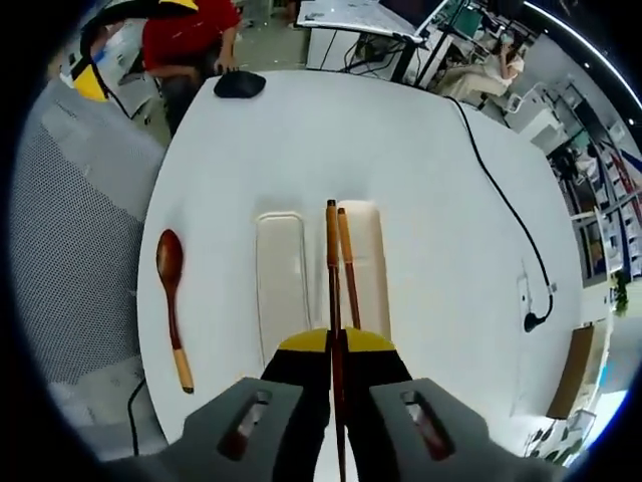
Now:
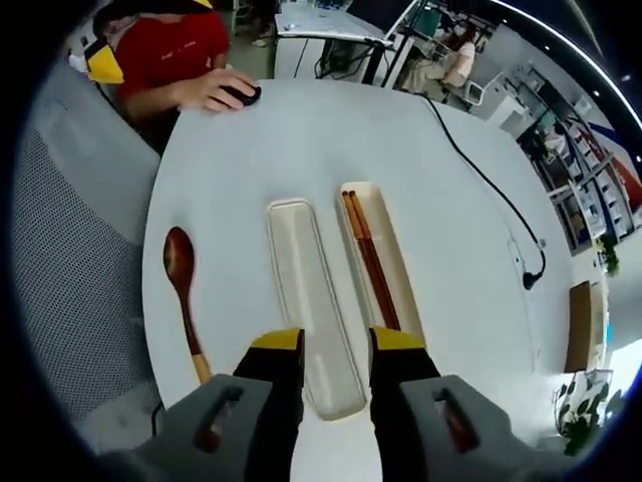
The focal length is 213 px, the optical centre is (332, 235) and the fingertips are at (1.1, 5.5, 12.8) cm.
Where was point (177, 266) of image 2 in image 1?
[166, 266]
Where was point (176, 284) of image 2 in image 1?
[164, 282]
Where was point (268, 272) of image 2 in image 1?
[249, 284]
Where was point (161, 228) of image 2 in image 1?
[157, 226]
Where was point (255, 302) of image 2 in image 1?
[233, 310]
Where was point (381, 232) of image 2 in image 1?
[371, 259]
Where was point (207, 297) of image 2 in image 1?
[192, 296]
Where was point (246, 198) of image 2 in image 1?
[238, 205]
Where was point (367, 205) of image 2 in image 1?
[359, 227]
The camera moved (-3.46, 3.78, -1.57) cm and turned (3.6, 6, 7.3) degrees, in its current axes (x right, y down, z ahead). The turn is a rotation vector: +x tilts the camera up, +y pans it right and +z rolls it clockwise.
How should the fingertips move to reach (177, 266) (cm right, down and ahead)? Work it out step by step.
Same point in image 1: (166, 266)
Lens distortion: too large to triangulate
Estimated depth ~ 17.3 cm
Right of the camera ~ -15.8 cm
Down from the camera ~ 3.2 cm
From the fingertips = (right, down, depth) - fingertips = (-15.8, 3.2, 17.3) - (1.1, 5.5, 12.8) = (-16.9, -2.3, 4.5) cm
Between the fingers? no
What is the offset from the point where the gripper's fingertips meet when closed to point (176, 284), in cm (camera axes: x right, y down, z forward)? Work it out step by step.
Same point in image 1: (164, 282)
Lens distortion: too large to triangulate
Estimated depth ~ 16.9 cm
Right of the camera ~ -15.8 cm
Down from the camera ~ 5.0 cm
From the fingertips = (right, down, depth) - fingertips = (-15.8, 5.0, 16.9) - (1.1, 5.5, 12.8) = (-16.9, -0.5, 4.1) cm
Between the fingers? no
